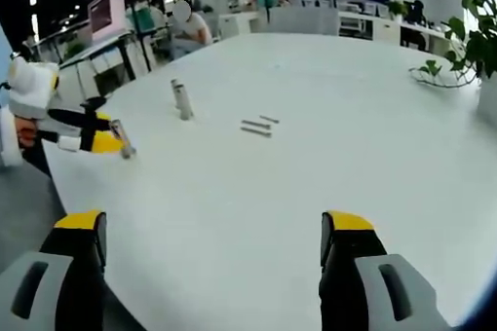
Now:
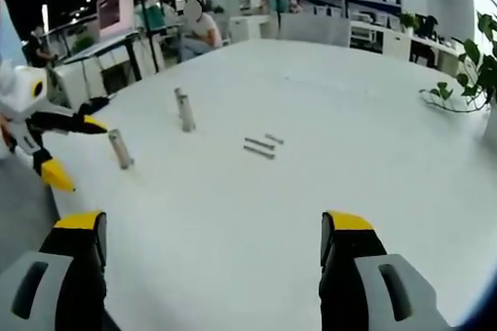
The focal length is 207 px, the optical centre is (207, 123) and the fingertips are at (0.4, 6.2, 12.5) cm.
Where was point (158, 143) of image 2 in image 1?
[158, 132]
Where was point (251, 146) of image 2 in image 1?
[247, 127]
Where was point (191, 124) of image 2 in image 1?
[189, 112]
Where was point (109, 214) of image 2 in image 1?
[109, 213]
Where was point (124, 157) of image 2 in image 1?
[126, 146]
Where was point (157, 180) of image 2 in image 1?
[159, 166]
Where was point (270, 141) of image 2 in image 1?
[265, 121]
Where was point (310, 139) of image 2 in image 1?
[303, 119]
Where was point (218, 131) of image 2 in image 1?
[215, 117]
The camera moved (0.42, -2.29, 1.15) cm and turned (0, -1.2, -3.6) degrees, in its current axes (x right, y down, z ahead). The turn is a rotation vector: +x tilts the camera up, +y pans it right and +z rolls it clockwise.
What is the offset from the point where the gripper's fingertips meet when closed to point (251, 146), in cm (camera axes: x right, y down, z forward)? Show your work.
In image 1: (247, 127)
Lens distortion: small
With the camera's turn undone = (247, 127) rotated by (0, 1.2, 3.6) degrees = (251, 130)
Parallax in y = 130 − 146 = -16 px
Pixels from centre = 130 − 123 = 7 px
Depth = (focal length × move down − pixels from centre × move ahead) ÷ parallax = (207 × (-2.29) − 7 × 1.15) ÷ (-16) = (-474.03 − 8.05) ÷ (-16) = -482.08 ÷ (-16) = 30.1 cm
Right of the camera = (x − centre x) × depth ÷ focal length = (251 − 207) × 30.1 ÷ 207 = 6.4 cm
Down from the camera = (y − centre y) × depth ÷ focal length = (146 − 123) × 30.1 ÷ 207 = 3.3 cm
Offset = (right, down, depth) − fingertips = (6.4, 3.3, 30.1) − (0.4, 6.2, 12.5) = (6.0, -2.9, 17.6) cm
Would the fingertips close on that exact spot? no
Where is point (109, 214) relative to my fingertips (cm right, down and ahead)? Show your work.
In image 1: (109, 213)
Lens distortion: too large to triangulate
Depth by eye ≈ 22.9 cm
Right of the camera ≈ -12.8 cm
Down from the camera ≈ 12.0 cm
Offset = (right, down, depth) − fingertips = (-12.8, 12.0, 22.9) − (0.4, 6.2, 12.5) = (-13.2, 5.8, 10.4) cm
Would the fingertips close on that exact spot? no
